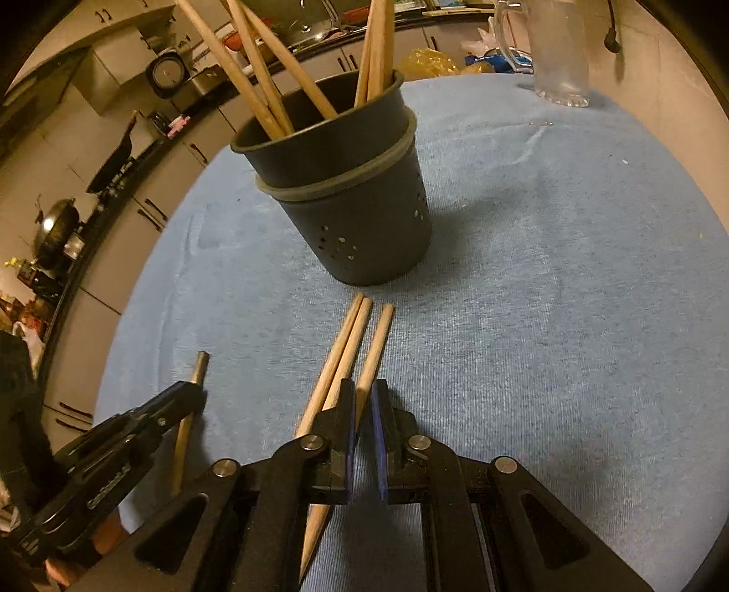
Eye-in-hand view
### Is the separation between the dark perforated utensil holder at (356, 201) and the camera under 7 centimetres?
no

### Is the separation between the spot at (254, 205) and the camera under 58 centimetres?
yes

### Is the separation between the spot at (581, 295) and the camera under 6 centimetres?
no

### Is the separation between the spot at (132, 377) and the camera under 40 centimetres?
yes

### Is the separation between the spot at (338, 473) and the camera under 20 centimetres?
yes

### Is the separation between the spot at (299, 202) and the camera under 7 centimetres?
no

